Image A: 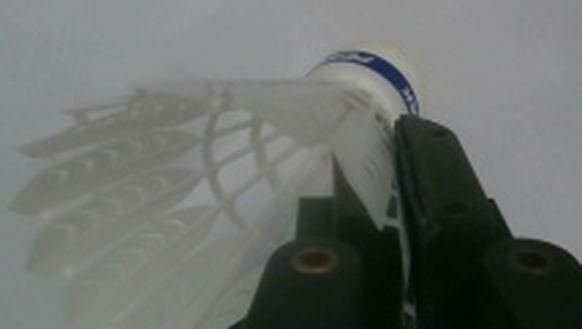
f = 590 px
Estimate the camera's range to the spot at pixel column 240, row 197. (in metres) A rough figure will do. 0.17 m.
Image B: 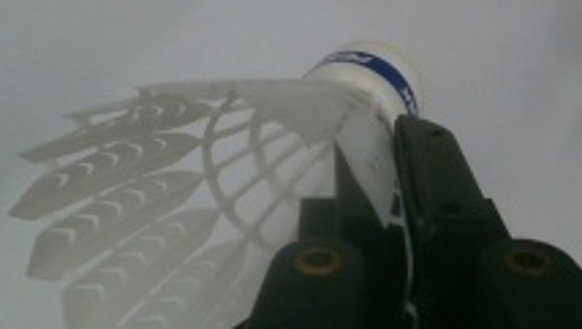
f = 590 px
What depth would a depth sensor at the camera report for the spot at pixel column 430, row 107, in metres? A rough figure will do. 0.28 m.
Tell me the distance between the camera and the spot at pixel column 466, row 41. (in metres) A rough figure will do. 0.30 m.
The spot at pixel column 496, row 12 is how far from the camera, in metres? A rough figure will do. 0.31 m.
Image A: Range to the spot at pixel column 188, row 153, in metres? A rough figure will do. 0.17 m.
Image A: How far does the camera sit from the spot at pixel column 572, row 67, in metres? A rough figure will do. 0.24 m.
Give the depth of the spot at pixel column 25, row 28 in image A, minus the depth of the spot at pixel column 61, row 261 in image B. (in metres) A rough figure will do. -0.05 m.
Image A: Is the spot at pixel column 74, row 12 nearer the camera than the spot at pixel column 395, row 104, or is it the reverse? The spot at pixel column 395, row 104.
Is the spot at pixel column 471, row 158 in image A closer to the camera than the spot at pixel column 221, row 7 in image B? Yes.
